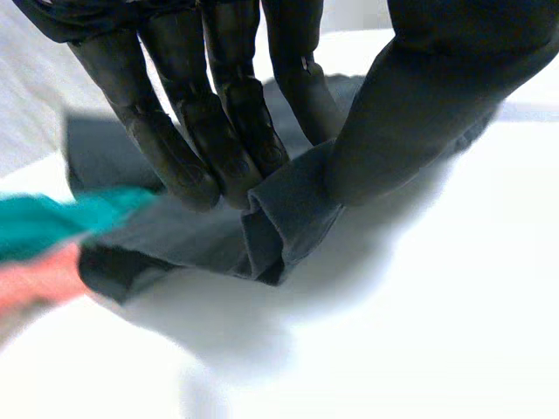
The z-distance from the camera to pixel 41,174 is 0.618 m.
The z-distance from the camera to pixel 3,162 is 0.616 m.
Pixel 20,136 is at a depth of 0.620 m.
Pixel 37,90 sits 0.612 m from the camera.
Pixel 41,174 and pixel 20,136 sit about 0.080 m from each other.
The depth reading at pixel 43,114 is 0.630 m.
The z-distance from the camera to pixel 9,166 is 0.622 m.
